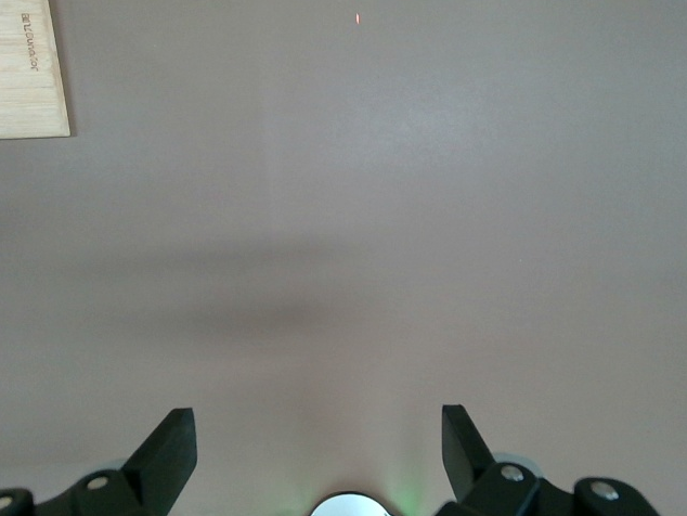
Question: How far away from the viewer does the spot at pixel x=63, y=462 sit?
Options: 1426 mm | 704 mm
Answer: 704 mm

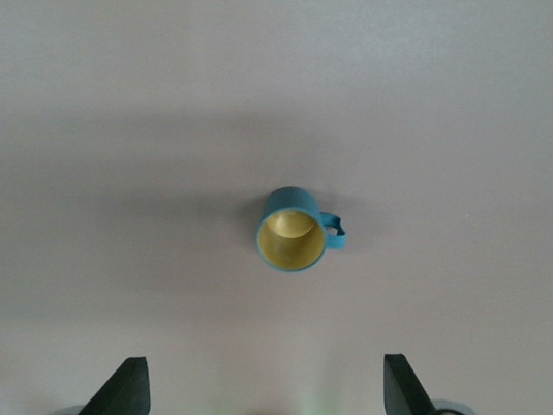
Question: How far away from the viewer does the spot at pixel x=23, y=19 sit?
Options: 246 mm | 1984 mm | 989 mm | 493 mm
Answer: 493 mm

